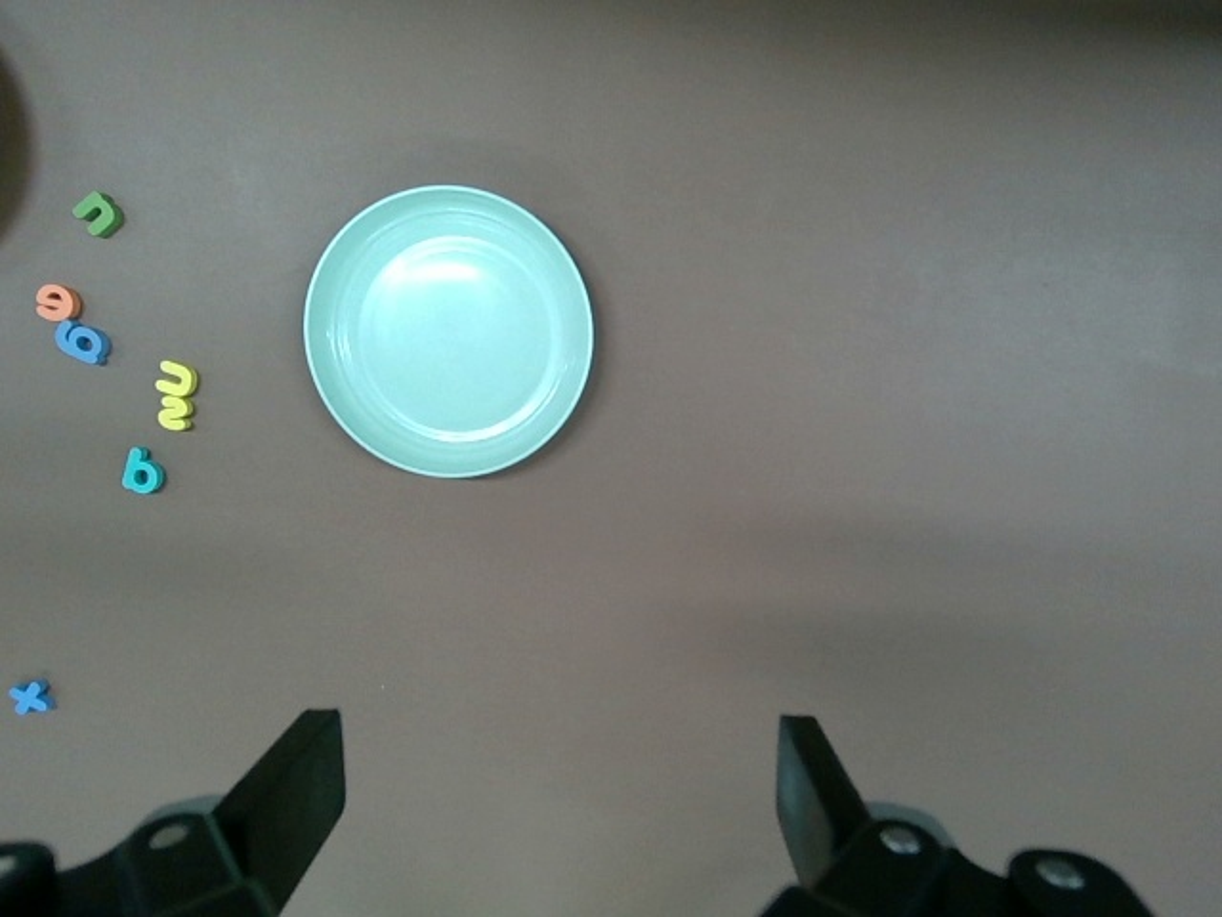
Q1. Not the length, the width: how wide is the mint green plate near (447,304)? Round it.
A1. That'd be about 20 centimetres.

